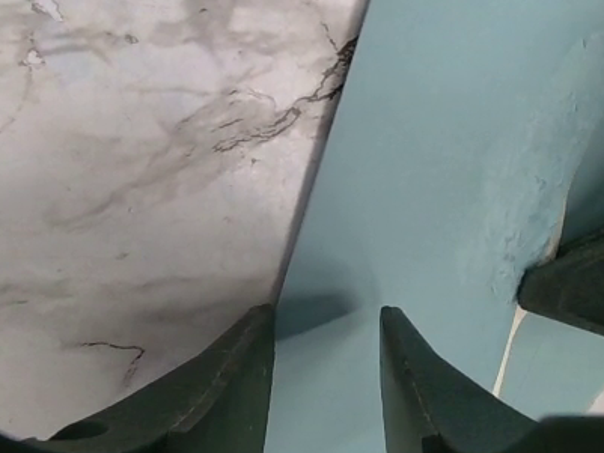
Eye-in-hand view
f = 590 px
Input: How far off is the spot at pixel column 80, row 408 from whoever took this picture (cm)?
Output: Close to 14.1 centimetres.
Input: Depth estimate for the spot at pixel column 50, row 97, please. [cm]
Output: Around 11.5 centimetres.
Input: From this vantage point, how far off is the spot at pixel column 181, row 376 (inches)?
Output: Depth: 3.9 inches.
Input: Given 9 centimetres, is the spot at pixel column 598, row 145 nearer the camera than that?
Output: no
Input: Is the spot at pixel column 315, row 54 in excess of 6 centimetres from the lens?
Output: yes
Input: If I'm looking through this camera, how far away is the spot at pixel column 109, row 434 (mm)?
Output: 72 millimetres or so.
